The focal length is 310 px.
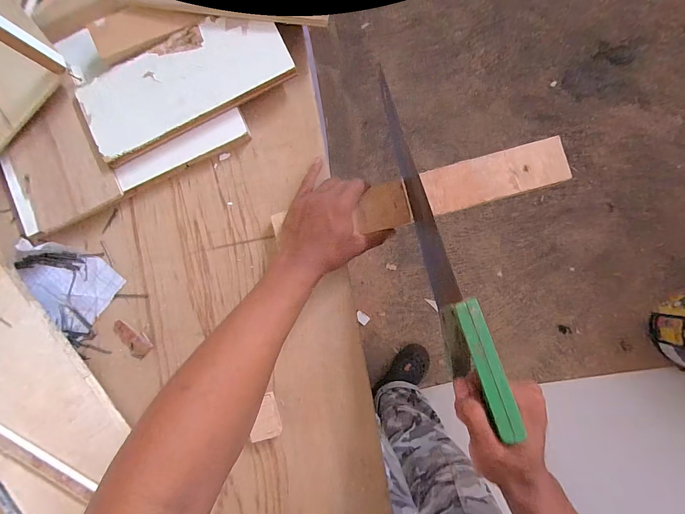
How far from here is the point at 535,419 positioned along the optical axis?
0.273 meters

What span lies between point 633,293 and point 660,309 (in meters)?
0.083

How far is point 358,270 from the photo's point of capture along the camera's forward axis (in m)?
1.191

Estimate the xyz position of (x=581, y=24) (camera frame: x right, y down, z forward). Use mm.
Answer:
(828, -808, 1091)

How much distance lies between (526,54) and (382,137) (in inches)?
22.96

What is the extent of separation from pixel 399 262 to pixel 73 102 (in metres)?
0.979

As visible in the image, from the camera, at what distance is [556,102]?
45.37 inches

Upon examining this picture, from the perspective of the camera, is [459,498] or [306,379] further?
[459,498]

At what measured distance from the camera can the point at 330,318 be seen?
41.9 centimetres

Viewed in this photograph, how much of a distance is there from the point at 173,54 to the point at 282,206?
242 millimetres

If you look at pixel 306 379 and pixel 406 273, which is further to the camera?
pixel 406 273

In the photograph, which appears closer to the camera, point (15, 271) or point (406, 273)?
point (15, 271)

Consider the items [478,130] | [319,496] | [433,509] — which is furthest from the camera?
[478,130]

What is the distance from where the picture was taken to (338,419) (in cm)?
41.6

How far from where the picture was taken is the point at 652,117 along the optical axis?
110.8 cm

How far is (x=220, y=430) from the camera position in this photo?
0.735 feet

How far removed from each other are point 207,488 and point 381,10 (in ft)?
4.697

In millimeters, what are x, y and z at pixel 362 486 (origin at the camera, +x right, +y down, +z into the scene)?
(26, 297, 408)

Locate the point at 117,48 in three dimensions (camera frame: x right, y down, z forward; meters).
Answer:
(-0.294, -0.273, 0.411)

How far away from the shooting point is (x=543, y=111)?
3.820 feet

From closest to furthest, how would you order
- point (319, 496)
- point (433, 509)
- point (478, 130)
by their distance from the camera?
point (319, 496) → point (433, 509) → point (478, 130)

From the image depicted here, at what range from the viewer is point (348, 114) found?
1169 mm

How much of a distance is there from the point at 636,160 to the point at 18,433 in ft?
5.755
